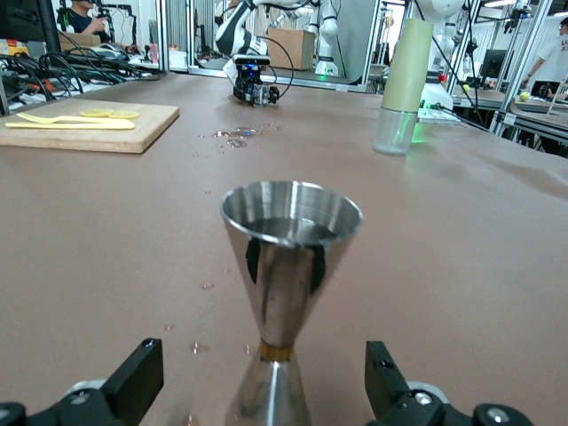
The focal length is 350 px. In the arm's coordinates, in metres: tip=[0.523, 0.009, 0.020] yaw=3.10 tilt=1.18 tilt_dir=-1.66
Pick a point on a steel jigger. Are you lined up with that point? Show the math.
Steel jigger: pixel (288, 284)
Spot straight below the gripper: (265, 346)
Gap right in the image ≈ 0.008 m
Gap up in the image ≈ -0.014 m (measured parallel to the ground, though from here the point appears above the landing spot)
Image right, in the arm's axes = (cos(yaw), sin(yaw)) = (cos(3.10), sin(3.10)) = (-0.999, 0.042)
Image up, in the arm's axes = (-sin(yaw), cos(yaw)) = (-0.042, -0.999)
Move = gap right × image right + gap up × image up = 0.008 × (-0.999, 0.042) + (-0.014) × (-0.042, -0.999) = (-0.007, 0.014) m
Goal = tip + move = (0.523, 0.009) + (-0.007, 0.014) = (0.516, 0.023) m
Distance to move = √((-0.007)² + 0.014²) = 0.016 m
Lined up (within 0.02 m)? 0.016 < 0.02, so yes
